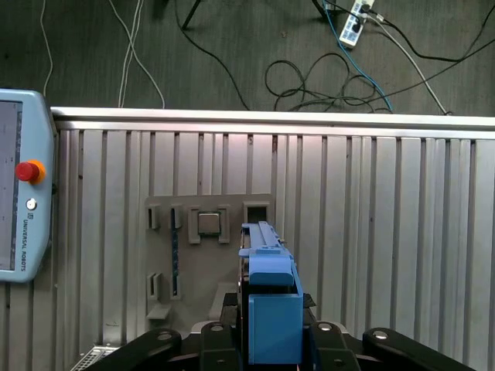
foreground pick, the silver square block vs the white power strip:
The silver square block
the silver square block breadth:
3 cm
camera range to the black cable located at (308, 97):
134 cm
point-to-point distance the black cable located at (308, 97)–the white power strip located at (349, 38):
30 cm
